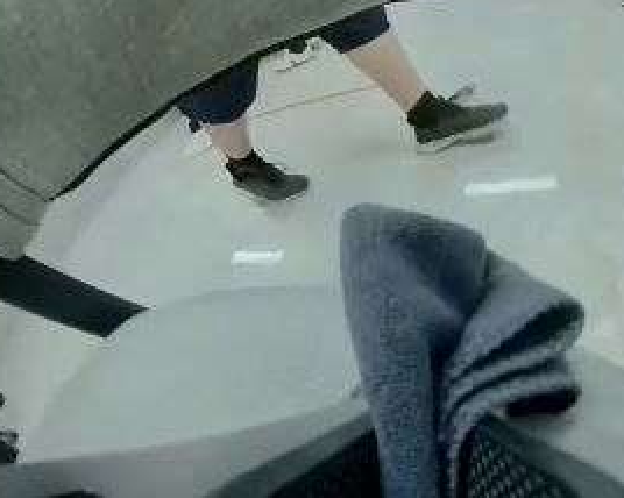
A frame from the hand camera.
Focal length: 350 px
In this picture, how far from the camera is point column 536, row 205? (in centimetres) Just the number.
63.5
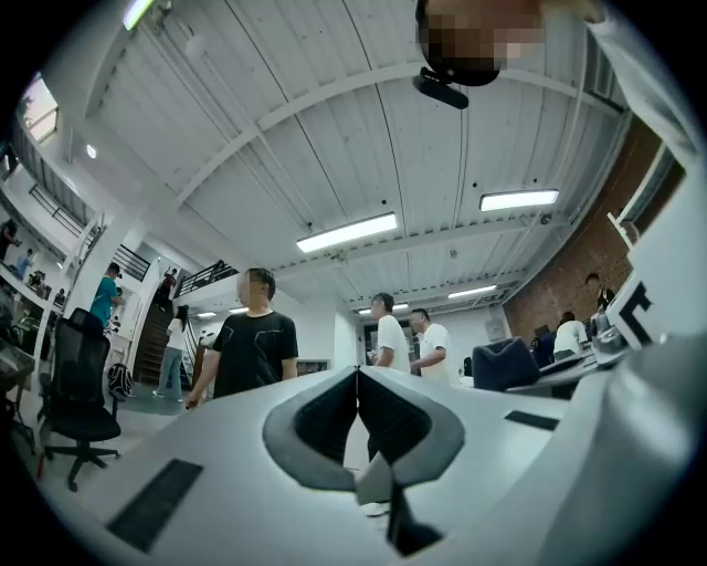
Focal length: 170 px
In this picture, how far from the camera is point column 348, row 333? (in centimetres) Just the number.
431.0
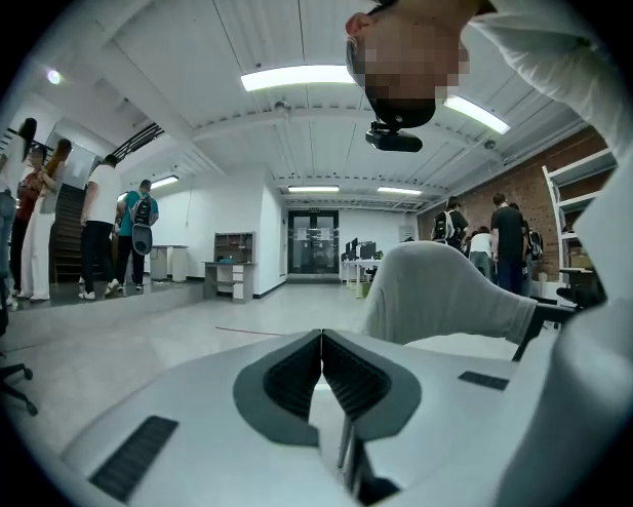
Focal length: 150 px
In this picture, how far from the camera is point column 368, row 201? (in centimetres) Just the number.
442.3
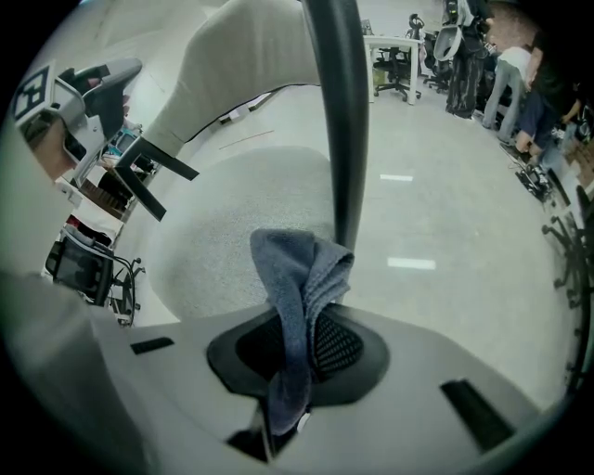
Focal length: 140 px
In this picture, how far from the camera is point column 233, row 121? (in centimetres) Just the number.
211.6
